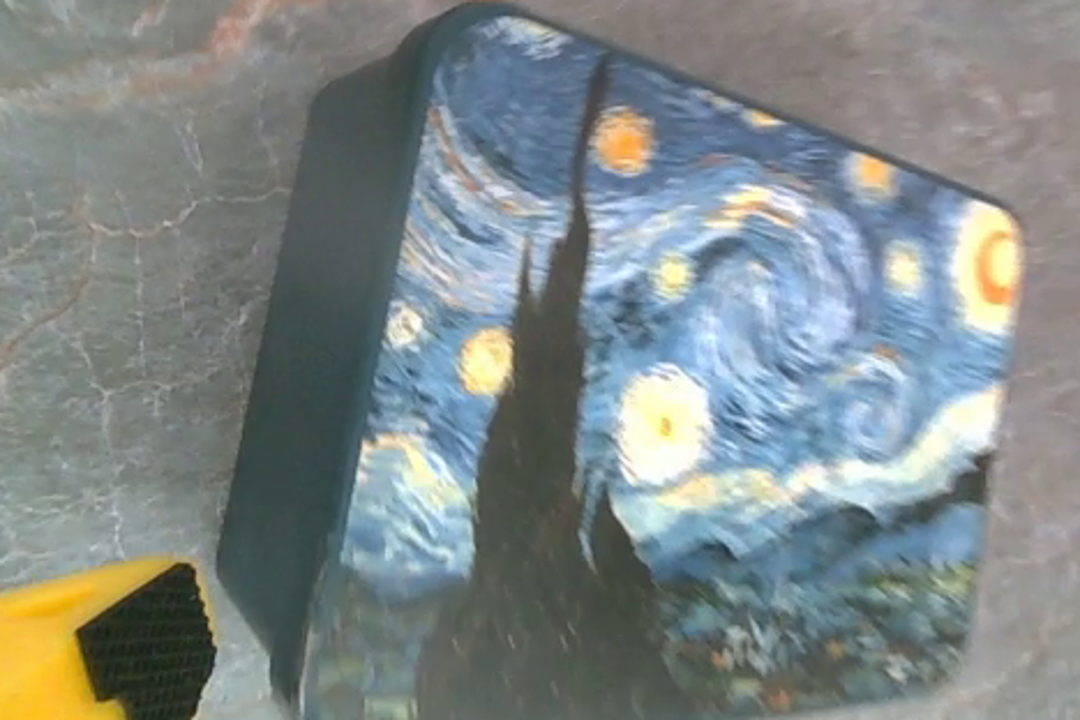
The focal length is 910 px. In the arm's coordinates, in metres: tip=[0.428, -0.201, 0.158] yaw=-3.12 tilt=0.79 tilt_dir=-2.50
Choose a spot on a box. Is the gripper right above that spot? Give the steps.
Box: at (681, 405)
Spot straight below the gripper: (404, 481)
Error right in the image ≈ 0.057 m
Error up in the image ≈ 0.006 m
Image right, in the arm's axes = (cos(yaw), sin(yaw)) = (cos(-3.12), sin(-3.12)) = (-1.000, -0.022)
Image up, in the arm's axes = (-sin(yaw), cos(yaw)) = (0.022, -1.000)
Move = error right * image right + error up * image up = 0.057 * (-1.000, -0.022) + 0.006 * (0.022, -1.000) = (-0.057, -0.007) m
Goal = tip + move = (0.428, -0.201) + (-0.057, -0.007) = (0.371, -0.208) m
Length of the move = sqrt((-0.057)^2 + (-0.007)^2) = 0.057 m
Lined up (within 0.02 m)? 0.057 >= 0.02, so no
